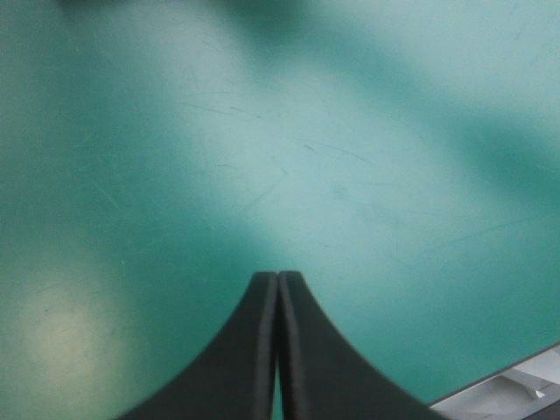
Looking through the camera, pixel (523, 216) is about 31 centimeters away.
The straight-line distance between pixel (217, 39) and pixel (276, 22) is 4 centimeters.
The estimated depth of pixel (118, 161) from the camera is 30 centimeters.
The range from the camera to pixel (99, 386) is 28 centimeters.
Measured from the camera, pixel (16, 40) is 30 centimeters away.
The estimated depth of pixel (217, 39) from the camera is 31 centimeters.
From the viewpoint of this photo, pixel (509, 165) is 32 centimeters away.
